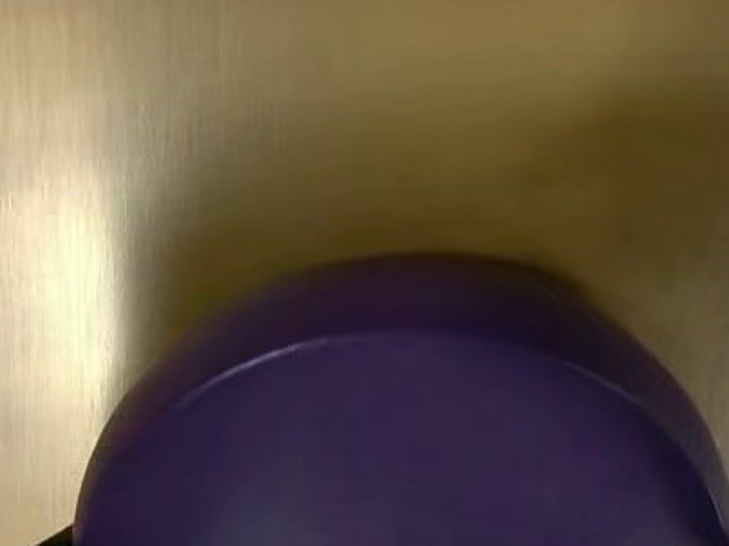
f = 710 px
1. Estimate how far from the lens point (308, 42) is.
roughly 74 millimeters
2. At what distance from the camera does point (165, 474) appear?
roughly 69 millimeters
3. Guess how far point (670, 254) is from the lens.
roughly 80 millimeters
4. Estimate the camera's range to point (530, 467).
roughly 67 millimeters
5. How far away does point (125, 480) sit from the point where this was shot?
roughly 70 millimeters
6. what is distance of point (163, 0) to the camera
roughly 73 millimeters
